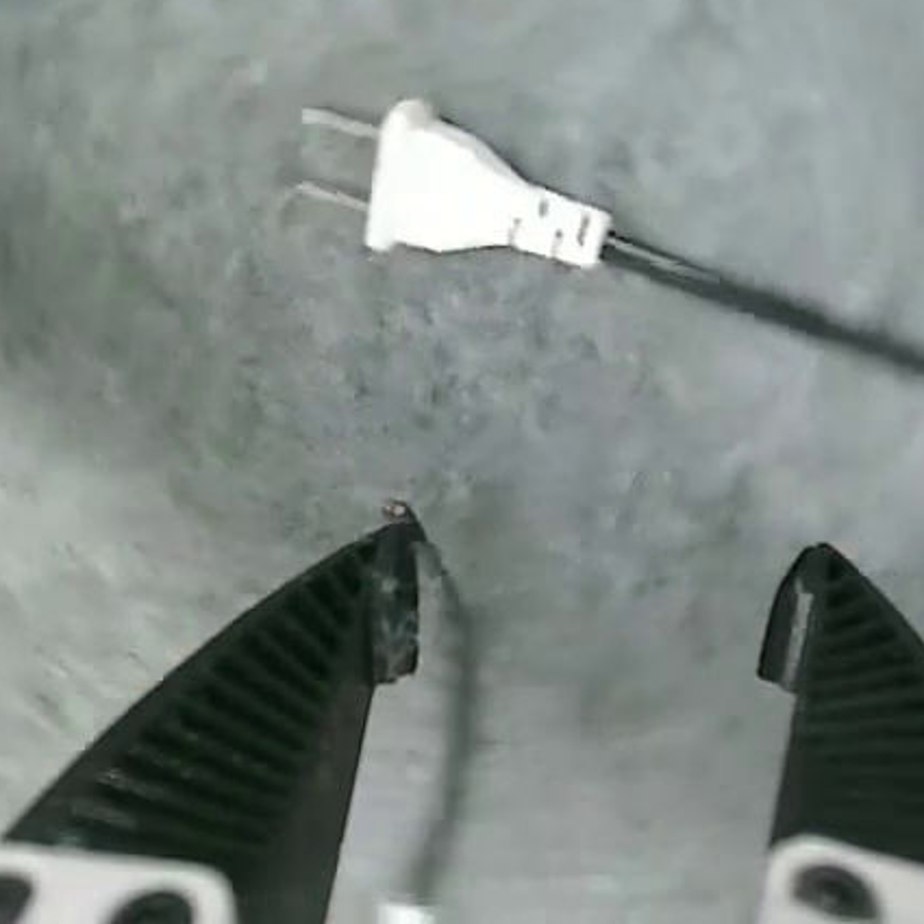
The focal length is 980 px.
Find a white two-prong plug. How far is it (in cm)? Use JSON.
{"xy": [444, 196], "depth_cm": 16.6}
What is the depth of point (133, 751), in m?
0.087
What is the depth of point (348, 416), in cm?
19.2
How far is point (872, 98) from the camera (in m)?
0.146
